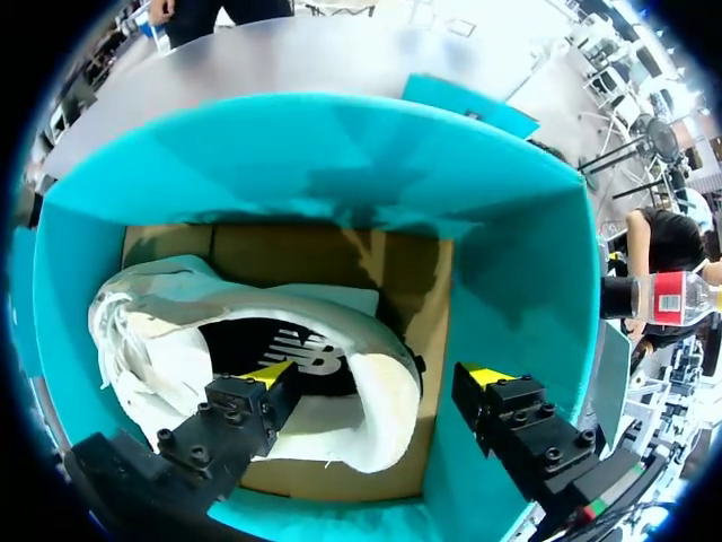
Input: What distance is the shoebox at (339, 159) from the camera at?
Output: 8.8cm or so.
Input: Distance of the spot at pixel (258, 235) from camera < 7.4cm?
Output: No.
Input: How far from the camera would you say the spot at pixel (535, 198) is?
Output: Roughly 9.6cm from the viewpoint.
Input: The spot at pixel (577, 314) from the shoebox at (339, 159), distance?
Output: Around 11.9cm.
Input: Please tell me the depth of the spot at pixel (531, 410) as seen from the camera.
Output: I'd say 6.1cm.
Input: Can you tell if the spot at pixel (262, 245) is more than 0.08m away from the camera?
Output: Yes.
